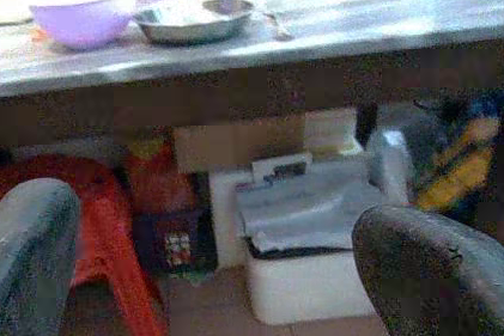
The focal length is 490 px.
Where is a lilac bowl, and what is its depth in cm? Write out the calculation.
Location: (85, 16)
Edges: (37, 23), (134, 9)
Apparent size = √((134 − 37)² + (23 − 9)²) = 98 px
True size ≈ 12.1 cm
Depth = focal length × true size ÷ apparent size = 490 × 12.1 ÷ 98 = 60.5 cm
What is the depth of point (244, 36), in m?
0.597
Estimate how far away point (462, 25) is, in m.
0.543
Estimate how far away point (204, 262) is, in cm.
130.8
